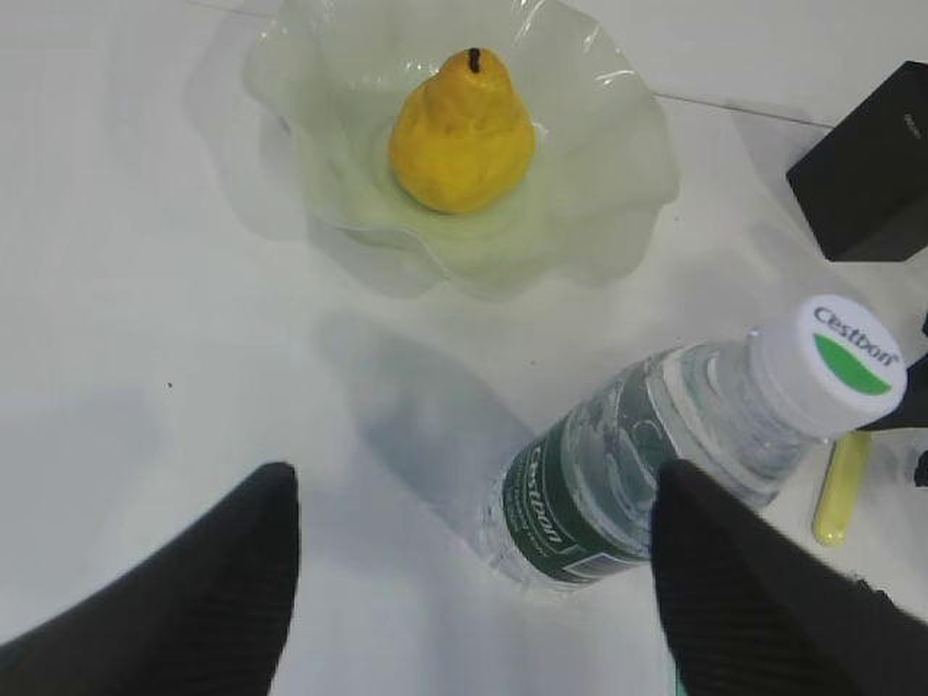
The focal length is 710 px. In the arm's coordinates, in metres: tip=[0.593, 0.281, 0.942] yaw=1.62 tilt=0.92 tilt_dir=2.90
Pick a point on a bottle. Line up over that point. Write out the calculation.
Bottle: at (640, 463)
Where the gripper would land: (300, 625)
Error right in the picture ≈ 0.074 m
Error up in the picture ≈ 0.035 m
Picture right, in the arm's axes = (cos(yaw), sin(yaw)) = (cos(1.62), sin(1.62)) = (-0.049, 0.999)
Picture up, in the arm's axes = (-sin(yaw), cos(yaw)) = (-0.999, -0.049)
Move = error right × picture right + error up × picture up = 0.074 × (-0.049, 0.999) + 0.035 × (-0.999, -0.049) = (-0.039, 0.072) m
New position = tip + move = (0.593, 0.281) + (-0.039, 0.072) = (0.554, 0.353) m
Distance to move = √((-0.039)² + 0.072²) = 0.082 m
Lined up before the move (within 0.02 m)? 0.082 ≥ 0.02, so no
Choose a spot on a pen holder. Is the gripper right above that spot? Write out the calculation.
Pen holder: at (873, 167)
Where the gripper would land: (300, 625)
Error right in the picture ≈ 0.301 m
Error up in the picture ≈ 0.265 m
Picture right, in the arm's axes = (cos(yaw), sin(yaw)) = (cos(1.62), sin(1.62)) = (-0.049, 0.999)
Picture up, in the arm's axes = (-sin(yaw), cos(yaw)) = (-0.999, -0.049)
Move = error right × picture right + error up × picture up = 0.301 × (-0.049, 0.999) + 0.265 × (-0.999, -0.049) = (-0.279, 0.288) m
New position = tip + move = (0.593, 0.281) + (-0.279, 0.288) = (0.314, 0.569) m
Distance to move = √((-0.279)² + 0.288²) = 0.401 m
Lined up (within 0.02 m)? 0.401 ≥ 0.02, so no
